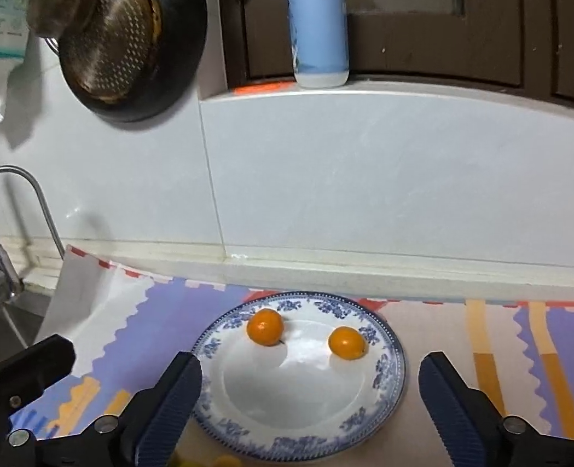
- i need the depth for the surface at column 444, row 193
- 12.9 inches.
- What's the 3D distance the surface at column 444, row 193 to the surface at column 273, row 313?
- 8.7 inches.
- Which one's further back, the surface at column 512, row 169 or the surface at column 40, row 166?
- The surface at column 40, row 166.
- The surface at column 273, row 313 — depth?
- 13.6 inches.
